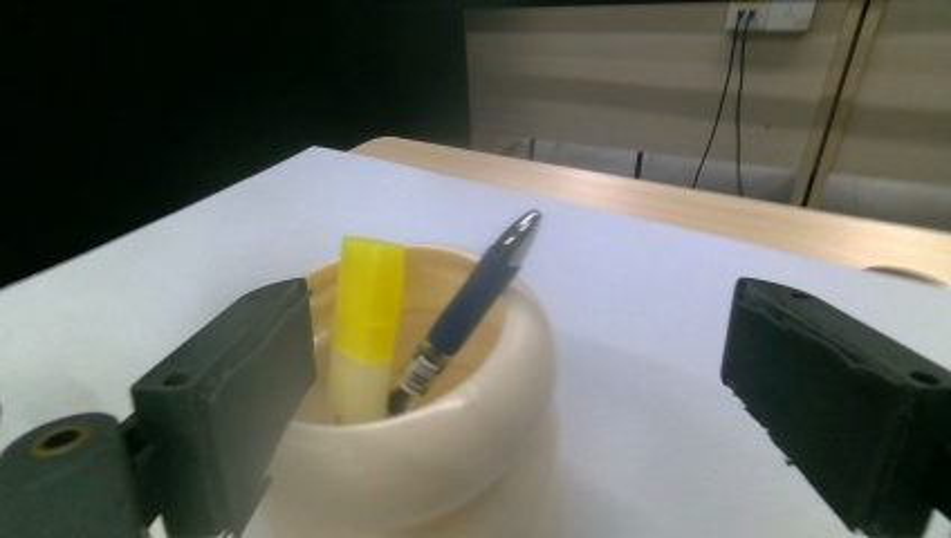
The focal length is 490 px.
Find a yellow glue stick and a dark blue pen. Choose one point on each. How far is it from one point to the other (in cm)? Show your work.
Yellow glue stick: pixel (371, 330), depth ≈ 15.9 cm
Dark blue pen: pixel (465, 305), depth ≈ 14.6 cm
Difference in the image plane ≈ 3.2 cm
Depth difference = 15.9 − 14.6 = 1.3 cm
Total distance = √(difference in the image plane² + depth difference²) = √(3.2² + 1.3²) = 3.5 cm
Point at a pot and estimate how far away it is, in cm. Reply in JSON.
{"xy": [494, 382], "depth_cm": 12.1}
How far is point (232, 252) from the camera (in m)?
0.384
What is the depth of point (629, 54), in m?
1.293
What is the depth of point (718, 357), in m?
0.242
